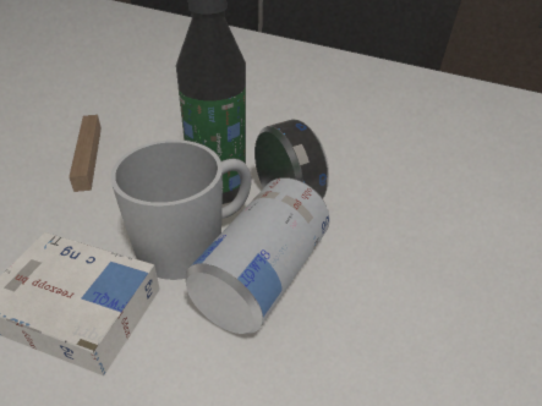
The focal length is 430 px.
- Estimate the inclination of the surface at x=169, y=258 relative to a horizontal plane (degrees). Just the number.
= 87
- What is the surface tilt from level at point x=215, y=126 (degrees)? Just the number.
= 90
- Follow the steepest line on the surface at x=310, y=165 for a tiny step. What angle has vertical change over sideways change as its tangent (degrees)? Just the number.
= 55
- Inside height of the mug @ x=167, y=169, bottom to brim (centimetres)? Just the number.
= 8.2
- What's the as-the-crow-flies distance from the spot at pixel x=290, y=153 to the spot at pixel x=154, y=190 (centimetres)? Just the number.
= 12.5
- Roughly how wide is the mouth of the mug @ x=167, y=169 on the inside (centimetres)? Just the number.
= 7.9
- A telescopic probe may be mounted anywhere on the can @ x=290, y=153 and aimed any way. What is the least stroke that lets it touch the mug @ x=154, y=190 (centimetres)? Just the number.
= 2.9
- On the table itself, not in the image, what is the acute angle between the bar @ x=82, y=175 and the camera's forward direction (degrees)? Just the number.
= 14
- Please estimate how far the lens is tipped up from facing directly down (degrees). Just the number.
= 50
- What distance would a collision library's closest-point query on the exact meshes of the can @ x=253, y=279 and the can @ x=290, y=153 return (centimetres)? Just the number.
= 0.5
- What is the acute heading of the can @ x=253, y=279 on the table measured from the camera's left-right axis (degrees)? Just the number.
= 61
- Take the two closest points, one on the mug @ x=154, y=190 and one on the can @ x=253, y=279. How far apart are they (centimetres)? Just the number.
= 0.8
